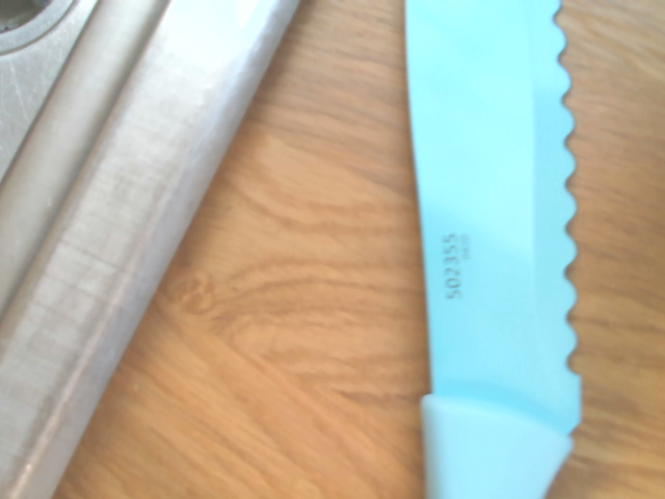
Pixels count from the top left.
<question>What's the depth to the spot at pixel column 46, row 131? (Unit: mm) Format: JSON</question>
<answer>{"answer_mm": 145}</answer>
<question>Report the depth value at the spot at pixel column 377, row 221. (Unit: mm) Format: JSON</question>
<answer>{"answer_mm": 153}</answer>
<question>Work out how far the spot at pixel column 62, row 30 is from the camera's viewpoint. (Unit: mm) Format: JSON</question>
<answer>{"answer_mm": 150}</answer>
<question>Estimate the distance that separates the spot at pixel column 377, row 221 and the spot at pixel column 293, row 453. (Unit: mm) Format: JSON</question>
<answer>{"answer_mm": 59}</answer>
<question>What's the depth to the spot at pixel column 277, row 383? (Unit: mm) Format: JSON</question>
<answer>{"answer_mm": 151}</answer>
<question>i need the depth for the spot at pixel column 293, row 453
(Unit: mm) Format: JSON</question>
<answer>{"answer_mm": 150}</answer>
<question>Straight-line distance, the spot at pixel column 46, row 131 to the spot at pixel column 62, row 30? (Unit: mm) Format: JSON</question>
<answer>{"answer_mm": 25}</answer>
